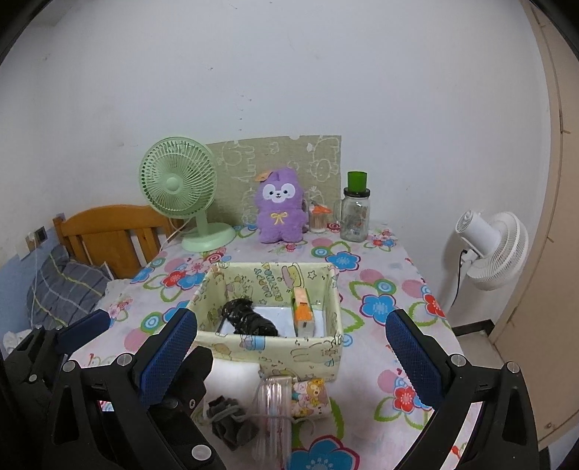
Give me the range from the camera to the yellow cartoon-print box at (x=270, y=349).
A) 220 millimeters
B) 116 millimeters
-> A
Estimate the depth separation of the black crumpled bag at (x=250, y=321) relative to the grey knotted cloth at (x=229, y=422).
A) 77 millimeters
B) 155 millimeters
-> B
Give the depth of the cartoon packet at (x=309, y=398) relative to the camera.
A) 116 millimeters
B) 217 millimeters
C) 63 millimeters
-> B
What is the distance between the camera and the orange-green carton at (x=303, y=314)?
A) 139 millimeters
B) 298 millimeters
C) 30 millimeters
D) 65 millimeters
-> B
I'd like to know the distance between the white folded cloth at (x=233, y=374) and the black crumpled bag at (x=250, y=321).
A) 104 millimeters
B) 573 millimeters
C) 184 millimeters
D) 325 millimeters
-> A
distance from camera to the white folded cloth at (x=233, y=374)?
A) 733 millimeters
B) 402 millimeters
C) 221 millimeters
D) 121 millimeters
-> C
